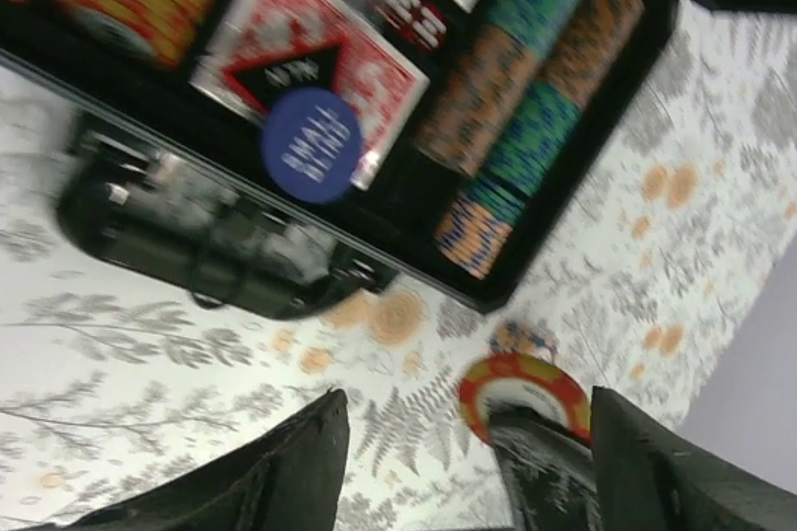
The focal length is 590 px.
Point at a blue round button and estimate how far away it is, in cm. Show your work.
Pixel: (312, 135)
Opposite edges: (293, 195), (328, 90)
Apparent span = sqrt((328 - 293)^2 + (195 - 90)^2) = 111 px
Real span ≈ 4.7 cm
Depth = focal length * real span / apparent span = 590 * 4.7 / 111 = 25.0 cm
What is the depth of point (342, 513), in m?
0.440
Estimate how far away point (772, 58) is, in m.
0.508
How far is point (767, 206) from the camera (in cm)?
62.9
